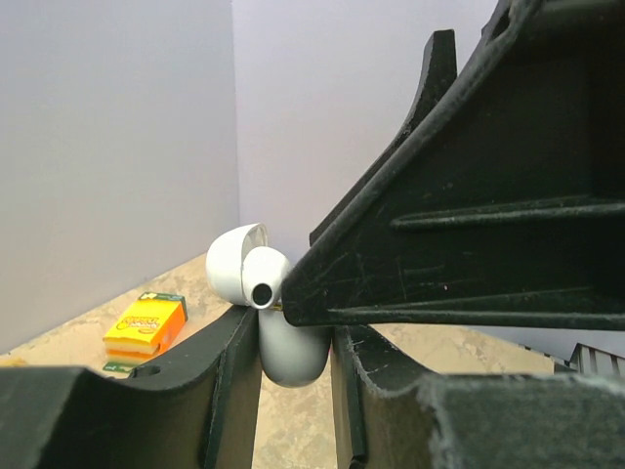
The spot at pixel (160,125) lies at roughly 67.8 centimeters from the camera.
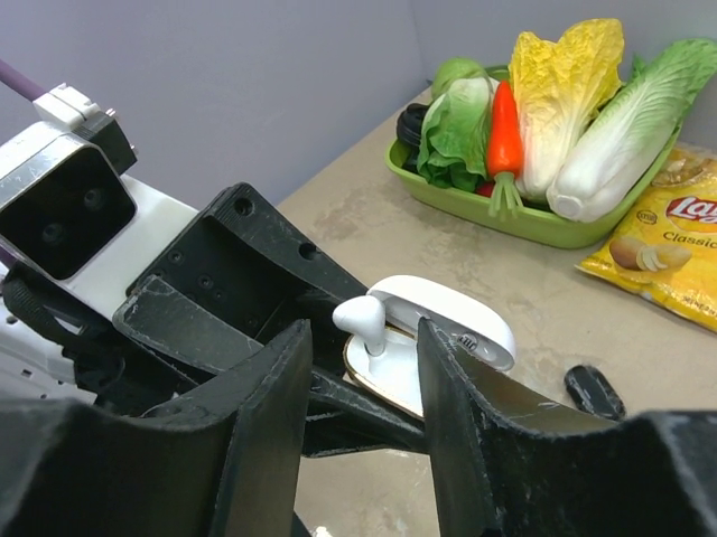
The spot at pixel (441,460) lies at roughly 10.6 centimeters from the camera.
